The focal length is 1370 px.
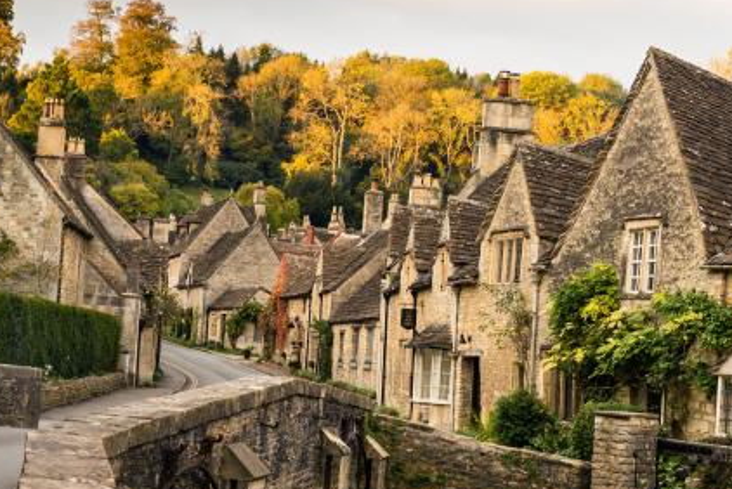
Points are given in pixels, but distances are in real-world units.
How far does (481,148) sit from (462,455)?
854 inches

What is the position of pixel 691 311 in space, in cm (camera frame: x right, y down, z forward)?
(707, 144, 2920)

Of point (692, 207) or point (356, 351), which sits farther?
point (356, 351)

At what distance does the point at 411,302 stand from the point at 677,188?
15821 mm

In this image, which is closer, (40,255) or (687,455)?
(687,455)

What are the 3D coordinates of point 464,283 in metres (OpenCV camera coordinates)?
(2.78, 1.10, 38.57)

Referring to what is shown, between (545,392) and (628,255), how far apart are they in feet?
14.2

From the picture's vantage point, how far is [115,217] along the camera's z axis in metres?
64.4

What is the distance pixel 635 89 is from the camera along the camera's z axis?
3305cm

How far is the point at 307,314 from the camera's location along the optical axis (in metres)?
73.2

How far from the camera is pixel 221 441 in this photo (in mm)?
16462

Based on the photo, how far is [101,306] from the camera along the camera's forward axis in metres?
48.4

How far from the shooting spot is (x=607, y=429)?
83.3 feet

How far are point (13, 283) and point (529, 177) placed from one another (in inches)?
683

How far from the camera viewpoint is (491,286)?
3709 centimetres

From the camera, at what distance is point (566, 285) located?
32986 millimetres

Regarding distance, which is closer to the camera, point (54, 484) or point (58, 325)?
point (54, 484)

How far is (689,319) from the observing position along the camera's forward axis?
95.1ft

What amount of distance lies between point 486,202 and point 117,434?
3135 centimetres

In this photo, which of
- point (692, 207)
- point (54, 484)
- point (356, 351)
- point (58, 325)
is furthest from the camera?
point (356, 351)

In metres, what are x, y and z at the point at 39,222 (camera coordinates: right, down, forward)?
(-10.15, -0.64, 44.06)

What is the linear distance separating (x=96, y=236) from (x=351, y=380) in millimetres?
13483

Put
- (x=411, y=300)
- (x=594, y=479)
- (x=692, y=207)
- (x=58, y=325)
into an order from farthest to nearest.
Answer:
(x=411, y=300), (x=58, y=325), (x=692, y=207), (x=594, y=479)
